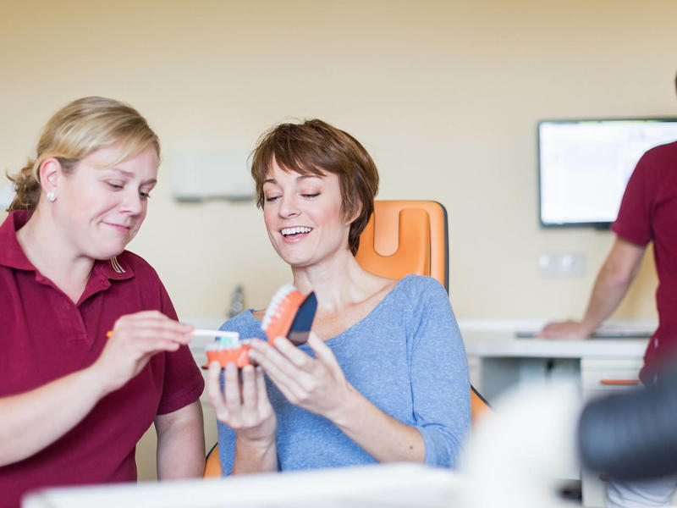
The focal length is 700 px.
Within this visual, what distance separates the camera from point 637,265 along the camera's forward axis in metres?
2.22

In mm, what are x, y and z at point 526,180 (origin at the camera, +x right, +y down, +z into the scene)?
(779, -303, 2900)

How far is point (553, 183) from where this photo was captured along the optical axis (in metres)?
2.84

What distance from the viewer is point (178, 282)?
3080mm

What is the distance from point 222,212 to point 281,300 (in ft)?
6.36

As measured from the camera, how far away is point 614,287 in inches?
89.1

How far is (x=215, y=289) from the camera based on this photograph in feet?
10.0

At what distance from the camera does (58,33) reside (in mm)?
3141

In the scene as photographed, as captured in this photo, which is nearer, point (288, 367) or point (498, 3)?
point (288, 367)

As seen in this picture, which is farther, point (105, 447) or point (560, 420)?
point (105, 447)

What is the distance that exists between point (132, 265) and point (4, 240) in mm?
270

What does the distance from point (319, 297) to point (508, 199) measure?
1538 mm

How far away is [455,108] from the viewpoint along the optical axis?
294 cm

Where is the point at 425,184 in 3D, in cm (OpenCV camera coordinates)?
(37, -29, 295)

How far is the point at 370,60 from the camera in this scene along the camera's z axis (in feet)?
9.77

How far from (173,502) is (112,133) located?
2.85 ft

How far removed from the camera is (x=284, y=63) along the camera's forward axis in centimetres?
301

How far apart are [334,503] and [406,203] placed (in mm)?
1380

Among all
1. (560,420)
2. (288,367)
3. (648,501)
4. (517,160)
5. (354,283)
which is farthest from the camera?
(517,160)

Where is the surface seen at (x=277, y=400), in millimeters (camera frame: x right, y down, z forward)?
(-127, 302, 1449)

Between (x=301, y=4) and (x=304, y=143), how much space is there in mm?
1674

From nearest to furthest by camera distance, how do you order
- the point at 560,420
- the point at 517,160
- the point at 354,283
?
the point at 560,420
the point at 354,283
the point at 517,160
